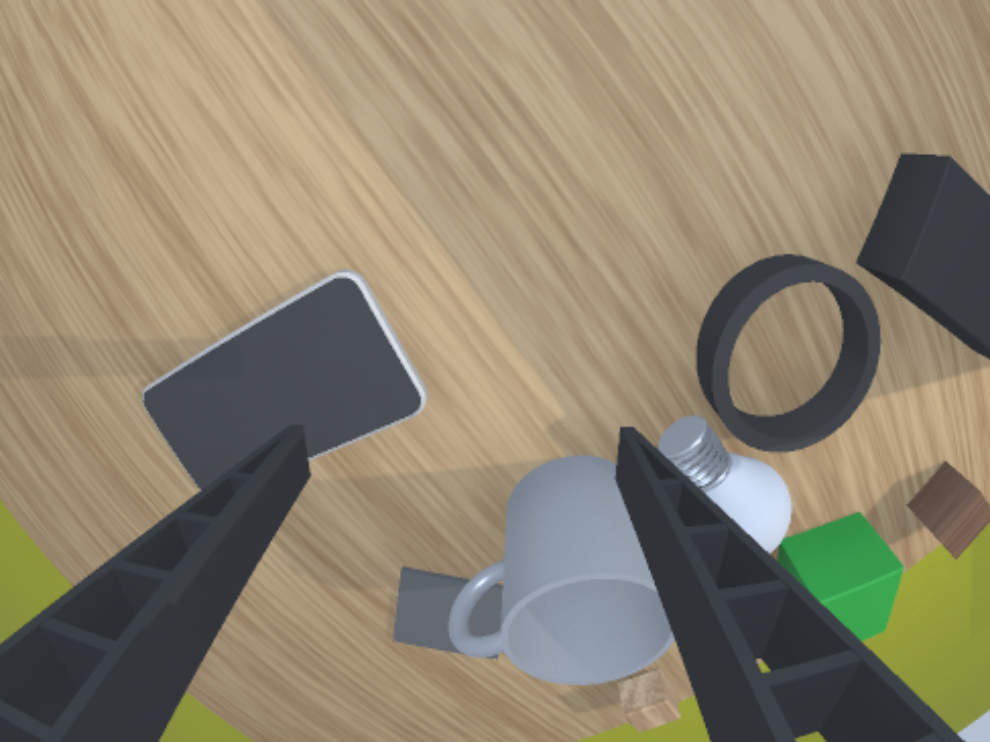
Shift the hand to face the cube near x=846, y=572: how much over and up or down? Reply in plain English.
Answer: To face the cube near x=846, y=572 head-on, the hand should translate 20.1 centimetres to the right and 12.0 centimetres down.
How far ahead along the tool axis is the tile near x=434, y=604 from the TCP? Reply in plain English.
Answer: Along the gripper's pointing direction, the tile near x=434, y=604 lies ahead of the fingertips by 11.8 centimetres.
How should the jaws travel relative to themselves to get to the box near x=958, y=257? Reply in plain English.
Answer: Expressed in the hand's own frame, the displacement to the box near x=958, y=257 is 22.2 centimetres to the right, 5.3 centimetres up and 5.8 centimetres forward.
I need to point straight at the tile near x=434, y=604. How much left/right, how much up/down? Reply in plain English.
Answer: Pointing the fingers straight at the tile near x=434, y=604 calls for a shift of 2.8 centimetres to the left and 16.6 centimetres down.
I'm aiming for the roll of tape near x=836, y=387: left or right from here? Reply in plain English.
Answer: In the photo, the roll of tape is found to the right of the gripper.
How far are the gripper fingertips from the cube near x=649, y=700? Reply in plain English.
Answer: Measured from the fingertips, the cube near x=649, y=700 is 28.7 centimetres away.
